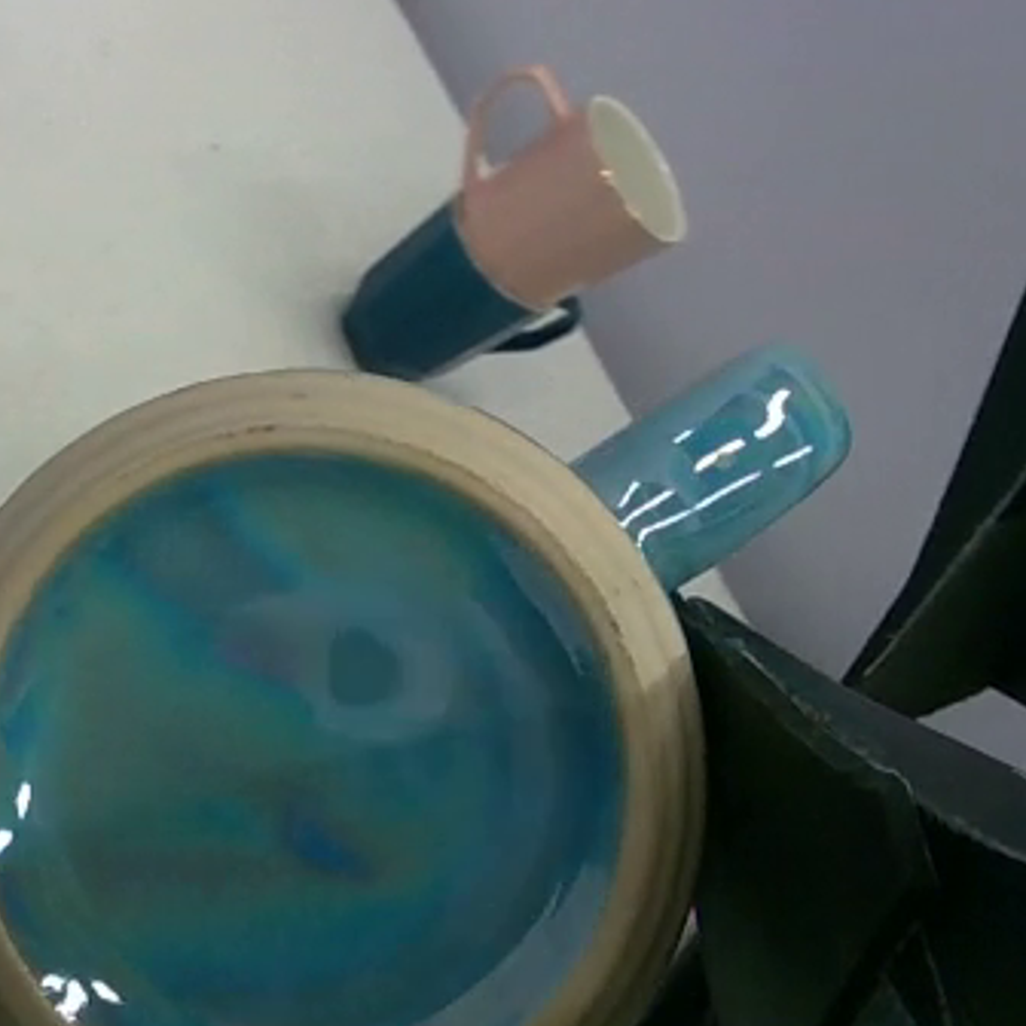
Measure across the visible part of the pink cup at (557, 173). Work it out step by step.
Actual size: about 11.3 cm
Opposite edges: (455, 225), (646, 130)
Apparent size = sqrt((646 - 455)^2 + (225 - 130)^2) = 213 px
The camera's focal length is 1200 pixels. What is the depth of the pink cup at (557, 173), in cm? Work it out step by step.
Depth = focal length * actual size / apparent size = 1200 * 11.3 / 213 = 63.7 cm
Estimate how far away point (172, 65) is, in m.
0.708
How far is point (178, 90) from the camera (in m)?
0.702
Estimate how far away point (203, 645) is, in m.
0.123
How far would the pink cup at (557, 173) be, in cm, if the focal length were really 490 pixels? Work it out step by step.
Depth = focal length * actual size / apparent size = 490 * 11.3 / 213 = 26.0 cm
